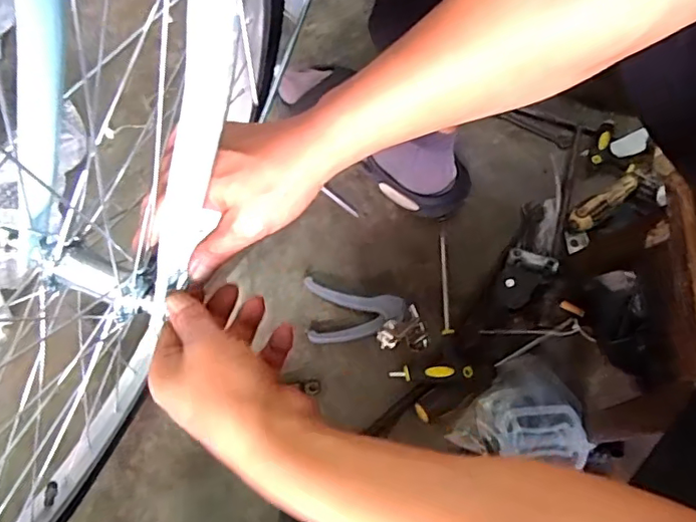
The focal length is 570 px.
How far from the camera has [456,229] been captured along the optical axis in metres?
0.74

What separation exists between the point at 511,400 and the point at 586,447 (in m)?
0.09

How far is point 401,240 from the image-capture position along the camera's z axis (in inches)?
28.61

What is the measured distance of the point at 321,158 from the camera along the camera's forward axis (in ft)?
1.16

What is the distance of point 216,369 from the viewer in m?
0.33

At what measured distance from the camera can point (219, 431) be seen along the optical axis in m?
0.31

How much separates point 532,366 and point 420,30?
44.6 cm

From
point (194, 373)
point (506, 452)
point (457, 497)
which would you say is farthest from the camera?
point (506, 452)

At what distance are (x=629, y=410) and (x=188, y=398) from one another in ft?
1.40

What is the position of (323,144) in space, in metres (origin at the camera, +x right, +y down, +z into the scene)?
(-0.015, -0.072, 0.351)

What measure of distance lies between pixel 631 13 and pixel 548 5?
0.04 m

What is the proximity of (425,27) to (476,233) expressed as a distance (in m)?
0.44

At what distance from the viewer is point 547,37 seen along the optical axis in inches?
11.78

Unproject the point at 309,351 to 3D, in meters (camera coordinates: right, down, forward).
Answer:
(-0.045, 0.108, 0.679)

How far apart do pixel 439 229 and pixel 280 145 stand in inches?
16.13

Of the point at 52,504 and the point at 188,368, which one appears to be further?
the point at 52,504

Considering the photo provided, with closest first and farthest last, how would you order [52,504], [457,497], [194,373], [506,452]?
[457,497]
[194,373]
[52,504]
[506,452]

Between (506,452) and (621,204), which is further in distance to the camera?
(621,204)

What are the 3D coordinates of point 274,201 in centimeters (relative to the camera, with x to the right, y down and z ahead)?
(-4.6, -3.8, 36.3)

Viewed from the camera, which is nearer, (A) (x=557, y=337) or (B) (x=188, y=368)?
(B) (x=188, y=368)

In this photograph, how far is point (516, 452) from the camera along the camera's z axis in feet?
1.98

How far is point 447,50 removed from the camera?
0.32 metres

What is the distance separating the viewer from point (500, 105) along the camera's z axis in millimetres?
335
